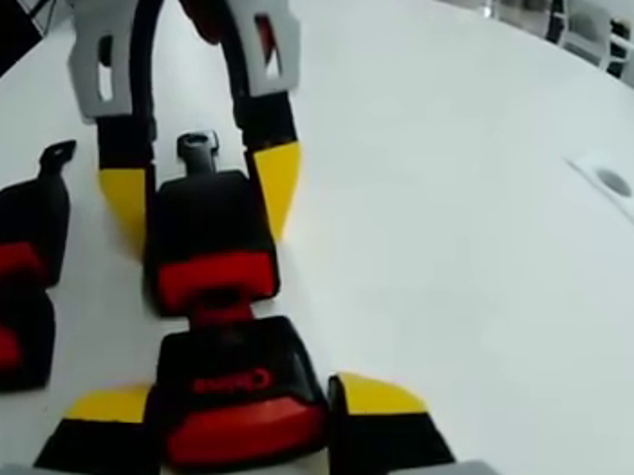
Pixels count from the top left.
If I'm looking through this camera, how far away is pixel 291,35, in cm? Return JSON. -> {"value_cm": 14.0}
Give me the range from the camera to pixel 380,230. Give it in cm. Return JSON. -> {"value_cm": 19.8}
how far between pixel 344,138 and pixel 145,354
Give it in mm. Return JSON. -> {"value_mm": 200}
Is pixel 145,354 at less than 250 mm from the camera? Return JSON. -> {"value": true}
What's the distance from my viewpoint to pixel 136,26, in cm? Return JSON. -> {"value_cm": 12.1}
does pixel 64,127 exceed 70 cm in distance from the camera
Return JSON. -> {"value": false}
